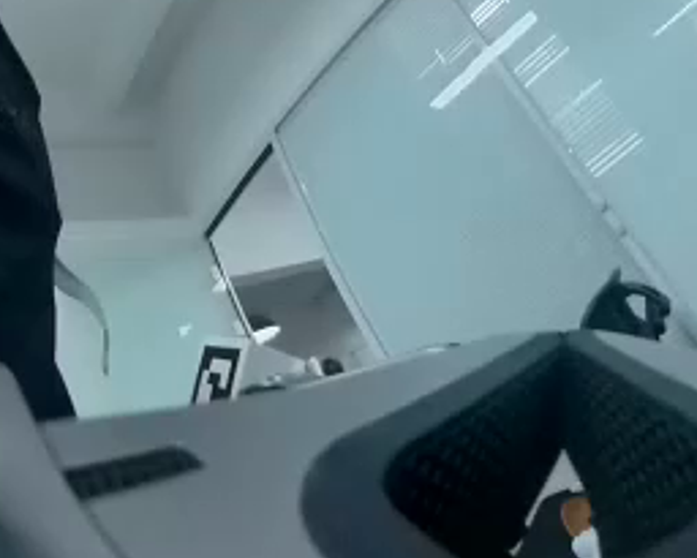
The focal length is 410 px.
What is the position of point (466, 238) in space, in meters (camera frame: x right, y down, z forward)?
(0.396, -0.130, 1.419)

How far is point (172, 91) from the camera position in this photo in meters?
2.859

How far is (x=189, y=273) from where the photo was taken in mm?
2646

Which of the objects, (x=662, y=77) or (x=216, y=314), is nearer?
(x=662, y=77)

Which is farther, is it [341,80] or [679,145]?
[341,80]

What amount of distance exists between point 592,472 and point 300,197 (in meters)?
1.961

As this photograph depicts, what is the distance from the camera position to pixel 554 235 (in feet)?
3.901

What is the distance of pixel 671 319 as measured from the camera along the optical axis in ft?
3.269

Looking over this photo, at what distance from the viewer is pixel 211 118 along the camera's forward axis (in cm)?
250.7

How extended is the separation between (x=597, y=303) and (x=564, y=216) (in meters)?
0.513

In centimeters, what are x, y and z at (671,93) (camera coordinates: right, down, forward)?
(87.4, -48.3, 82.2)

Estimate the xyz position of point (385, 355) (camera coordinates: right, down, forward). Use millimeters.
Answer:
(140, 312, 1821)

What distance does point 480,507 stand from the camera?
93 mm

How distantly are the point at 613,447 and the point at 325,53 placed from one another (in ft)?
6.465

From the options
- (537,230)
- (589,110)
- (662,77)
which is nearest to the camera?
(662,77)

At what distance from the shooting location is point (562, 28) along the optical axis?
1.000m

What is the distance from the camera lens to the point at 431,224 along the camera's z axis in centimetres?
151.2

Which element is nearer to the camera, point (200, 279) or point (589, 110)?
point (589, 110)

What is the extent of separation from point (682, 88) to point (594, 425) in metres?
1.219

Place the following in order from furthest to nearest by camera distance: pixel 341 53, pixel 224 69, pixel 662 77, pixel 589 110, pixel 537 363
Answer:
pixel 224 69, pixel 341 53, pixel 589 110, pixel 662 77, pixel 537 363

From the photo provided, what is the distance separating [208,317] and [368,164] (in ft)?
4.657

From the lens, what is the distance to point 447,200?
4.729ft

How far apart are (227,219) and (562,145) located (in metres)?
2.047
